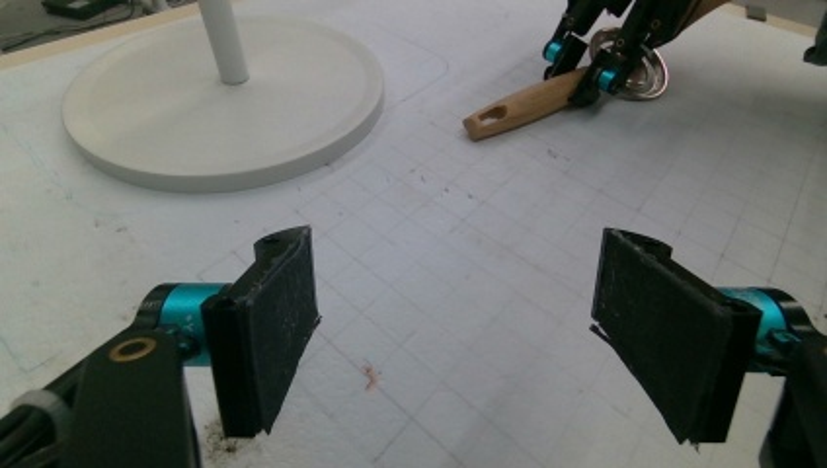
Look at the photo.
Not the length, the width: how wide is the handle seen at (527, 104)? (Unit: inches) 0.8 inches
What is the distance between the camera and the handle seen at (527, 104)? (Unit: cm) 28.9 centimetres
